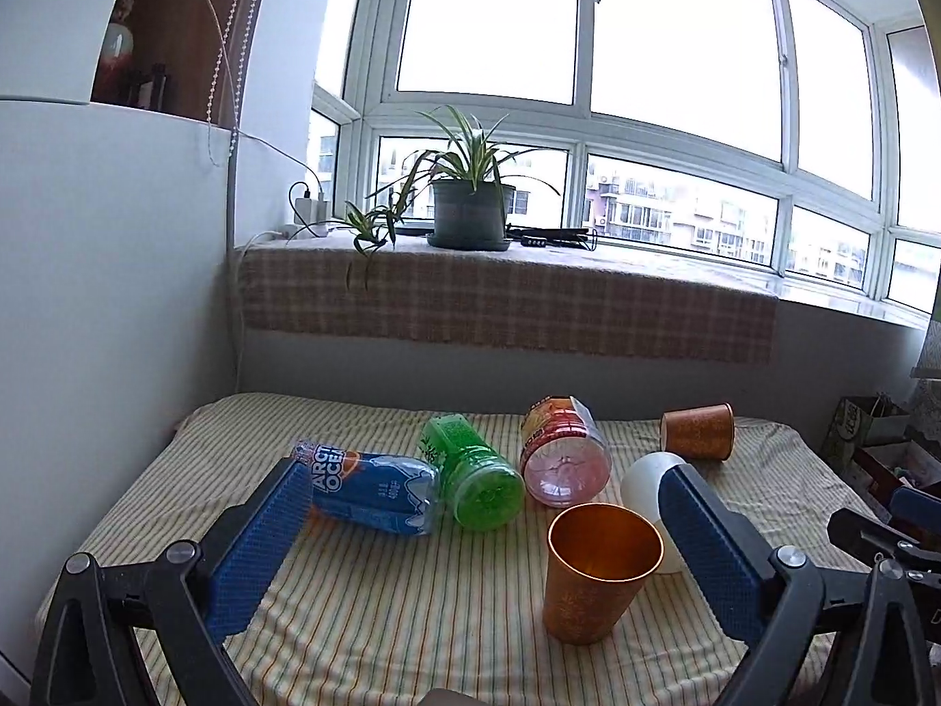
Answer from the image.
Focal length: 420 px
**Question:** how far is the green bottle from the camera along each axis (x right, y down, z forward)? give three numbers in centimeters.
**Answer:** [0.0, 11.0, 32.1]

